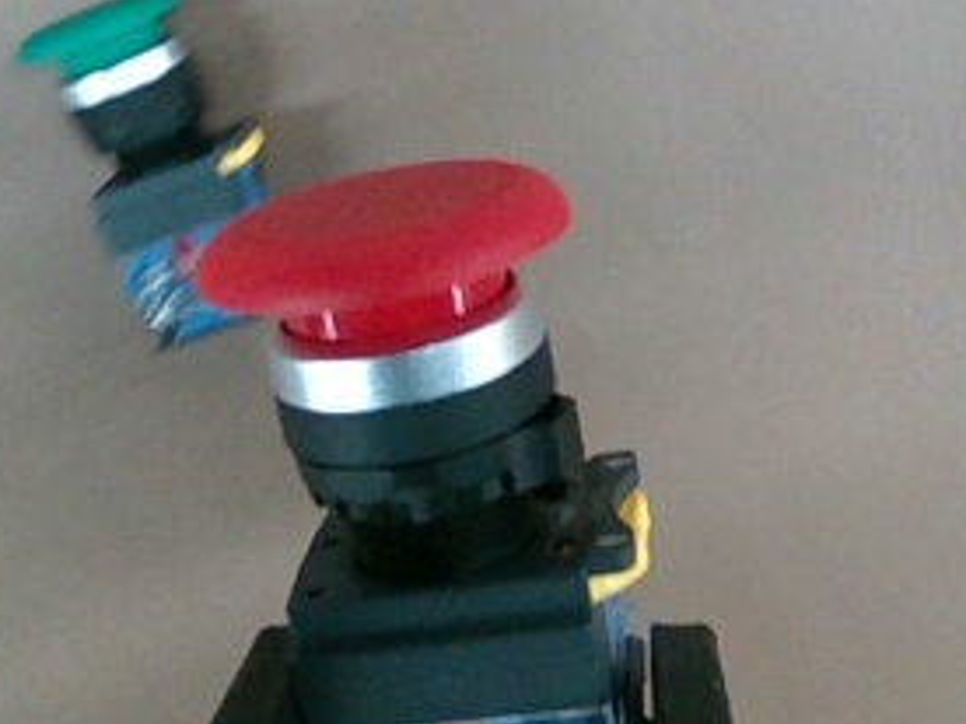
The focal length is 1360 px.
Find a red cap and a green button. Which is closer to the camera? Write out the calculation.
Red cap: pixel (379, 264), depth ≈ 13.5 cm
Green button: pixel (117, 29), depth ≈ 29.7 cm
Comparison: 13.5 < 29.7
Answer: red cap
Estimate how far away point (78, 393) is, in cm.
35.2
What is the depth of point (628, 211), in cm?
33.8
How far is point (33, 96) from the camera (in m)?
0.330
